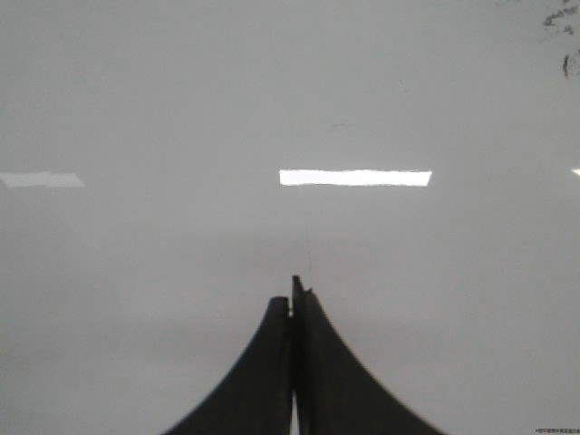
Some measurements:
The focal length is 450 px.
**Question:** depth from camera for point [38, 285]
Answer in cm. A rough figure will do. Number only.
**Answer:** 34

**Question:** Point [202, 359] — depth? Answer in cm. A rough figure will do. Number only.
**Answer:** 33

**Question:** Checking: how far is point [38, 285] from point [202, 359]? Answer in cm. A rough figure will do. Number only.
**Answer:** 13

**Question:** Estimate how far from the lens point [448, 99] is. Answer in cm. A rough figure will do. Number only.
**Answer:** 32

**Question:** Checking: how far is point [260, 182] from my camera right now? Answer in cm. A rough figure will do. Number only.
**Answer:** 32

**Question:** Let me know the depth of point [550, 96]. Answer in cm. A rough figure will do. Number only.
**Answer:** 31

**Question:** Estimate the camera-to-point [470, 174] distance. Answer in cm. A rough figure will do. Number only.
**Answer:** 32

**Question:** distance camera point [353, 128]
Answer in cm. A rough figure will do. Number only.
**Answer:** 32

